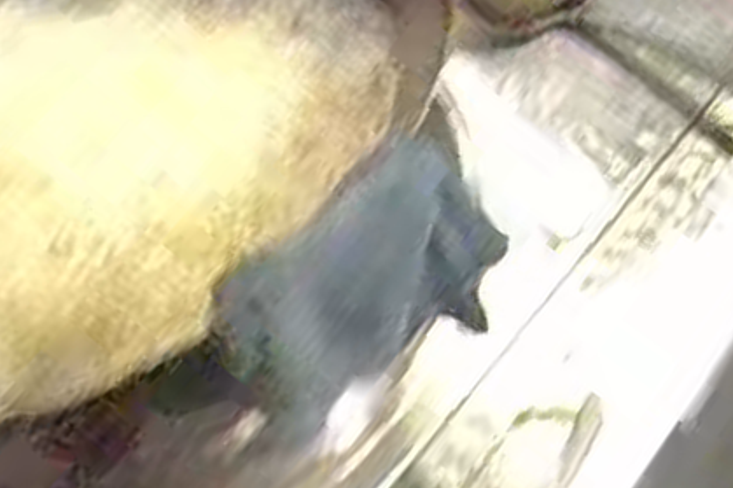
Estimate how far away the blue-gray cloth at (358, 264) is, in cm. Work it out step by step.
Opposite edges: (222, 367), (484, 210)
Physical size ≈ 15.3 cm
Size in pixels = √((484 - 222)² + (367 - 210)²) = 305 px
Focal length ≈ 1350 px
Depth = focal length × physical size / size in pixels = 1350 × 15.3 / 305 = 67.7 cm
